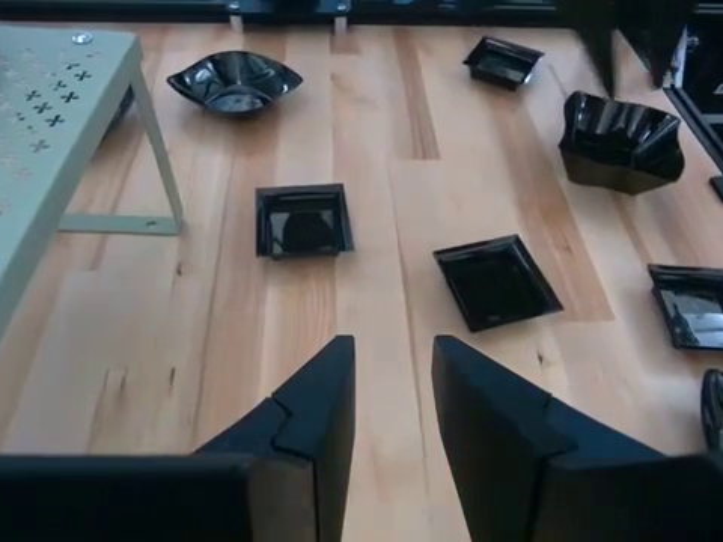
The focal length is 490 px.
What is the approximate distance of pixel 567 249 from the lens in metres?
0.345

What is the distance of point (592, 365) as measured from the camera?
0.291 m

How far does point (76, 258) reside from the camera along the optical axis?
1.045 feet

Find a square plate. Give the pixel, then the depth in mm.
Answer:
(305,222), 335 mm

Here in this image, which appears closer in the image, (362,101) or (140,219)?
(140,219)

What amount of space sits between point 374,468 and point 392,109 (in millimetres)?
306

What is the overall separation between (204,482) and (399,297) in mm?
280

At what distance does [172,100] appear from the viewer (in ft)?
1.397

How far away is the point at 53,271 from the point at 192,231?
3.57 inches

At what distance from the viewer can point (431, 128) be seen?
0.418 meters

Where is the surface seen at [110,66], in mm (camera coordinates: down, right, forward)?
(-92, -113, 217)

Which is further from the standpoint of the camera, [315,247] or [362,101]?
[362,101]

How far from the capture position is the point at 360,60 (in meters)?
0.476

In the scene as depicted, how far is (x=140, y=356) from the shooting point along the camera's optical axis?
27.9 centimetres

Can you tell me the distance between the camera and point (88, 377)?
0.269 m

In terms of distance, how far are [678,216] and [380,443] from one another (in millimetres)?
288

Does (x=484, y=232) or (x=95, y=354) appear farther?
(x=484, y=232)

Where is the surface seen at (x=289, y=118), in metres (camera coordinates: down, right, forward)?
(-0.131, -0.061, 0.418)
